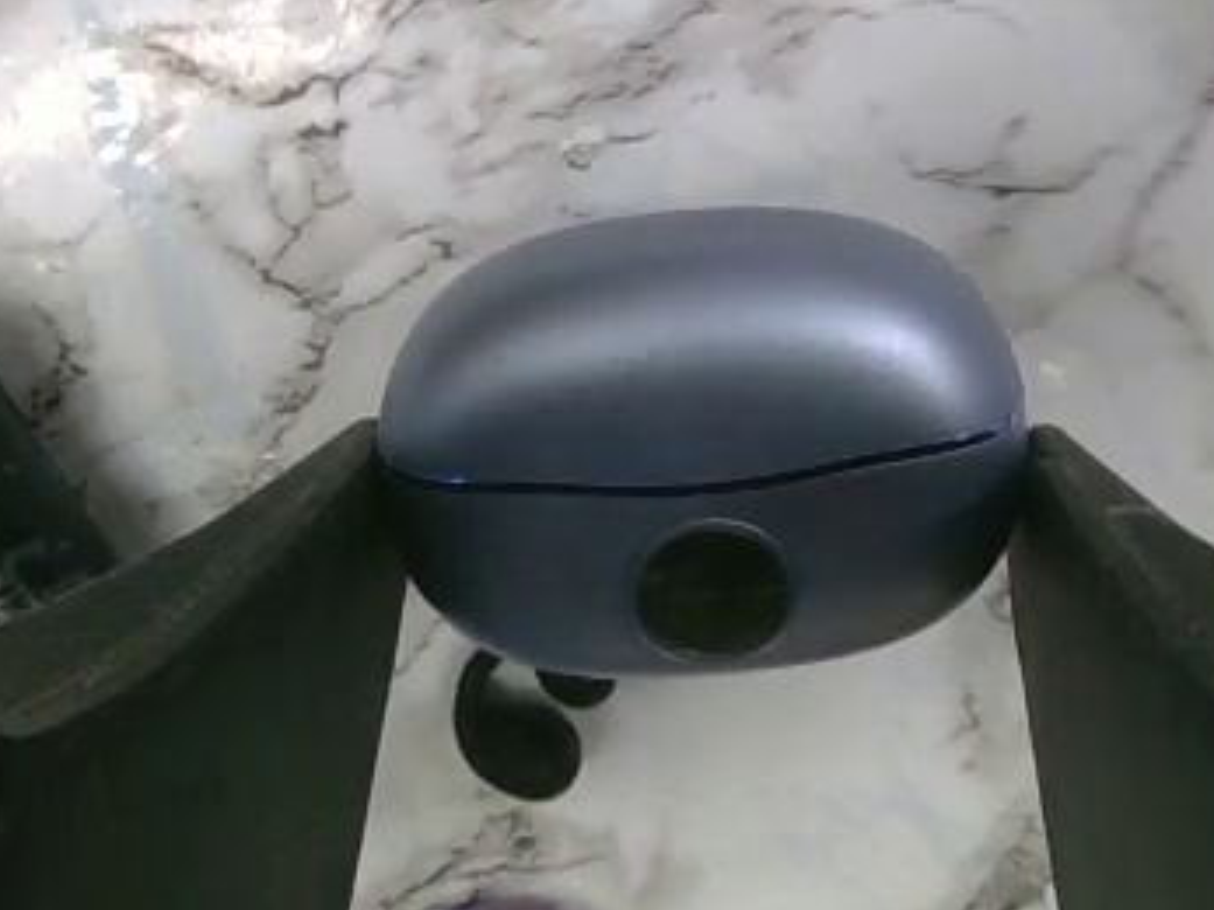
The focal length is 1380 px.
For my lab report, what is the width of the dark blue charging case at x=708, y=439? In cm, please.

about 5.9 cm

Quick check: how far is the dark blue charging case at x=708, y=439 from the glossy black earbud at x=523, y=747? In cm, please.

about 10.6 cm

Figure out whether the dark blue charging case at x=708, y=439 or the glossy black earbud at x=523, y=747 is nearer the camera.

the dark blue charging case

